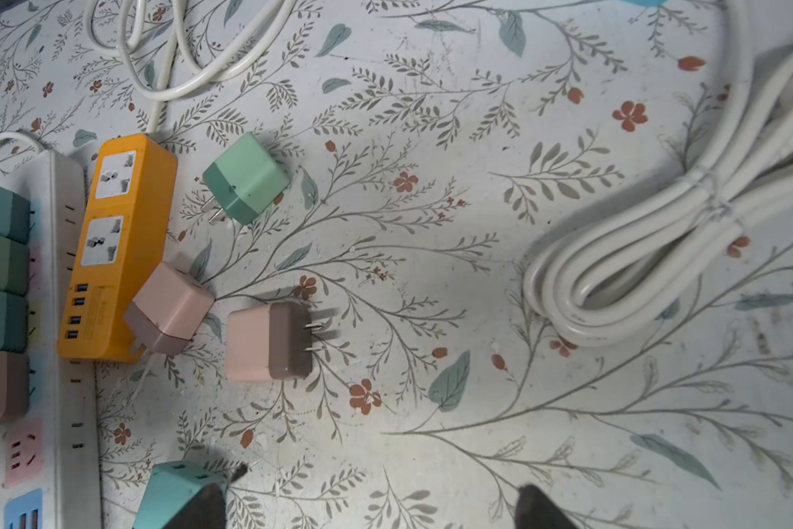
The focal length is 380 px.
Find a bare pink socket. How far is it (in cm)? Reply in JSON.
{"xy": [171, 298], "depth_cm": 25.2}
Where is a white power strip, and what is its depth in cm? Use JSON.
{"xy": [35, 527], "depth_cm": 23.7}
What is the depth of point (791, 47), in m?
0.20
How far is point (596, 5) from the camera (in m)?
0.24
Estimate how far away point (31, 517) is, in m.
0.24
